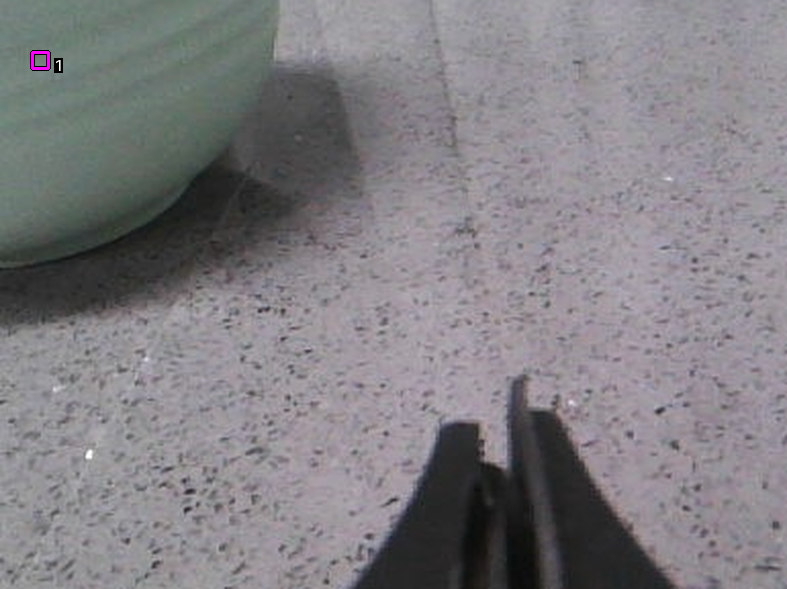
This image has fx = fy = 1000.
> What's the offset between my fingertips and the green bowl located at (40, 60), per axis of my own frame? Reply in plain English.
116 millimetres to the left, 19 millimetres up and 155 millimetres forward in the gripper frame.
